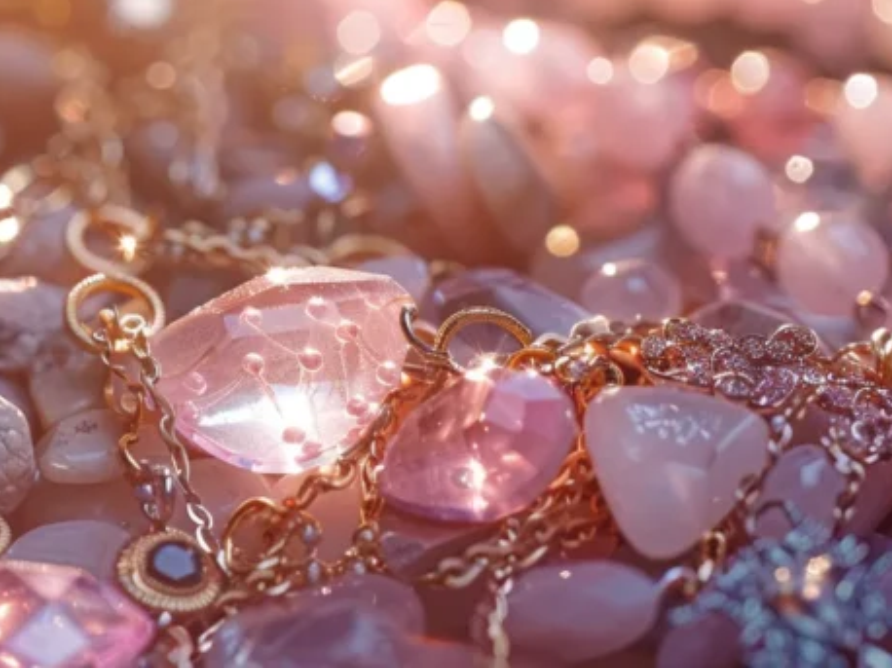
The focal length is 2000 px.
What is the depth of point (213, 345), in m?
0.162
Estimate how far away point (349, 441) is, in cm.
15.9
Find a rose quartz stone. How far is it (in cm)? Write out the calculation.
Position in the image: (285, 365)
Endpoints: (176, 409), (408, 304)
Size in the image = √((408 − 176)² + (409 − 304)²) = 255 px
Real size ≈ 2.1 cm
Distance from the camera = focal length × real size ÷ size in the image = 2000 × 2.1 ÷ 255 = 16.5 cm
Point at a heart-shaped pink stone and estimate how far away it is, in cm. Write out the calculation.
Position in the image: (670, 462)
Endpoints: (598, 482), (770, 437)
Size in the image = √((770 − 598)² + (482 − 437)²) = 178 px
Real size ≈ 1.3 cm
Distance from the camera = focal length × real size ÷ size in the image = 2000 × 1.3 ÷ 178 = 14.6 cm
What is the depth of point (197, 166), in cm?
20.0
